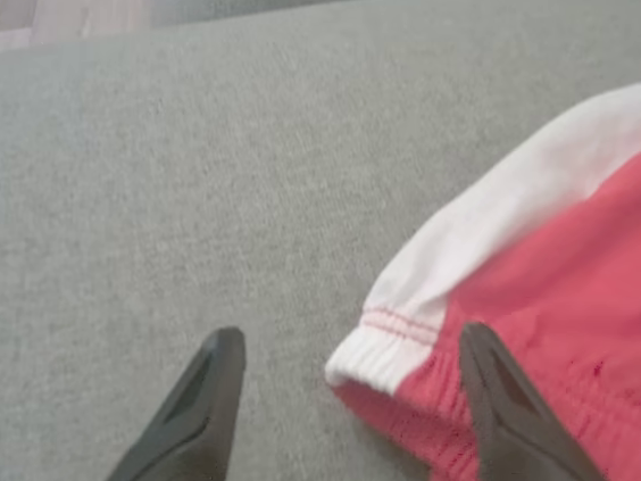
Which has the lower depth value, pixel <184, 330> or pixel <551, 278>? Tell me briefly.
Pixel <551, 278> is closer to the camera.
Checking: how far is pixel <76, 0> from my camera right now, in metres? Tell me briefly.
About 1.000 m.
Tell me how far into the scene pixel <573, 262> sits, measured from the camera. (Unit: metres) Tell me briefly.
0.124 m, roughly.
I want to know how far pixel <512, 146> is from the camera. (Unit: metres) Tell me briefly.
Pixel <512, 146> sits about 0.194 m away.
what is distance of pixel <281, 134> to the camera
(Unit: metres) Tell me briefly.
Somewhere near 0.208 m.
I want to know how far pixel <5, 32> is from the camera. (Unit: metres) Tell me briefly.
About 0.940 m.
